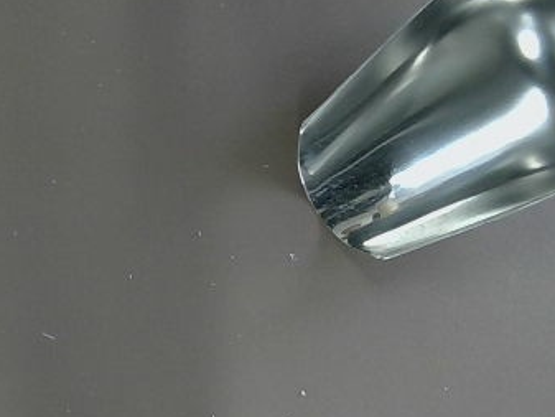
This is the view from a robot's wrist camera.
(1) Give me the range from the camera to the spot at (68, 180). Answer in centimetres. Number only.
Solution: 35.6
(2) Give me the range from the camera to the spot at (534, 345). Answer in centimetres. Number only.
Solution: 34.6
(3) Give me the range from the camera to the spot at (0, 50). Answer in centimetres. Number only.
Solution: 35.9
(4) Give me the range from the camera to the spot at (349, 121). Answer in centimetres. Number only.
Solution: 33.2
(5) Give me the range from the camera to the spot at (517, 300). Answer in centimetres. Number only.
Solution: 34.7
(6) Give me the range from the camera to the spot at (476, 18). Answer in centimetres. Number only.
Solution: 32.1
